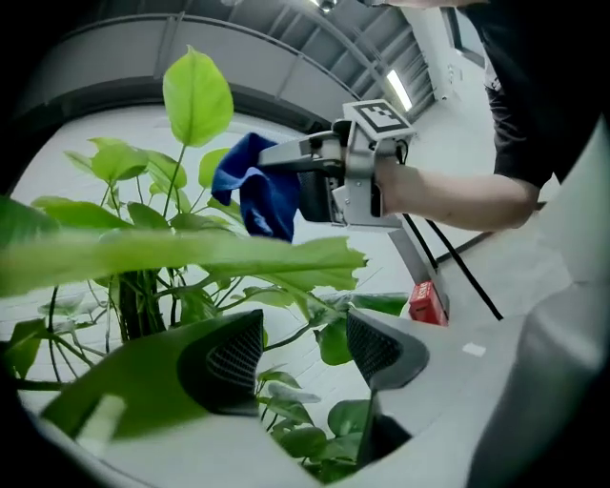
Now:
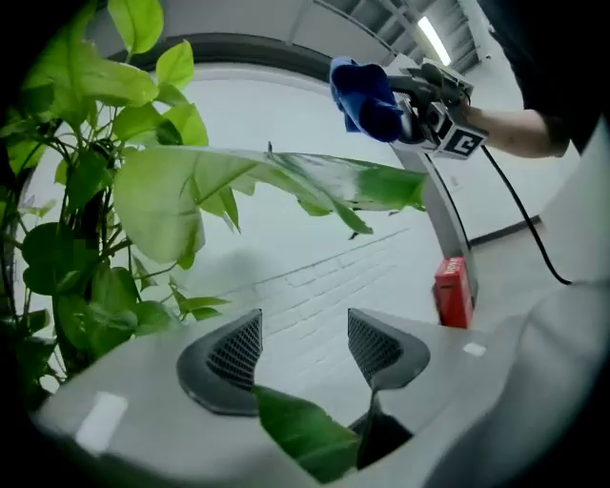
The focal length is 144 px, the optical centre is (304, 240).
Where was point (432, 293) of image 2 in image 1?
[409, 316]
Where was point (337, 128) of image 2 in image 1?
hidden
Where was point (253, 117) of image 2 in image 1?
hidden
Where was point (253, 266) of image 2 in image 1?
[274, 326]
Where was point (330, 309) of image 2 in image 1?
hidden
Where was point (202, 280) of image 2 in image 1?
hidden
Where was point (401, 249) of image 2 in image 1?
[380, 286]
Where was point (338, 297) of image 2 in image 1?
hidden
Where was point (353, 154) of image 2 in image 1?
hidden
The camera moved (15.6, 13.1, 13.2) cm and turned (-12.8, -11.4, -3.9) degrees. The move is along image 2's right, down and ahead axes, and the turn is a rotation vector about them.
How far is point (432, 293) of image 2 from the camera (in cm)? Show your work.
In image 1: (409, 316)
Lens distortion: too large to triangulate
Depth by eye ≈ 88.3 cm
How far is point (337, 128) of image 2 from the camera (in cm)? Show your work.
In image 1: hidden, so can't triangulate
Depth by eye ≈ 99.4 cm
